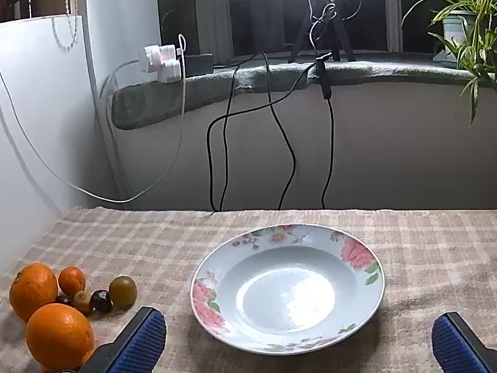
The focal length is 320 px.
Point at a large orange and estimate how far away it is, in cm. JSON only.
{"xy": [59, 335], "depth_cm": 21.0}
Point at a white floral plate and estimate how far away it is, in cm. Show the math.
Pixel: (281, 291)
Edges: (191, 300), (384, 279)
Size in the image = sqrt((384 - 191)^2 + (300 - 279)^2) = 194 px
Physical size: about 17.7 cm
Depth = focal length * physical size / size in the image = 320 * 17.7 / 194 = 29.2 cm
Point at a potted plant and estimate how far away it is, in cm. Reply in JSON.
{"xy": [478, 13], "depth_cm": 37.0}
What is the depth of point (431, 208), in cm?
58.3
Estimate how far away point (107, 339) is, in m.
0.266
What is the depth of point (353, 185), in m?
0.588
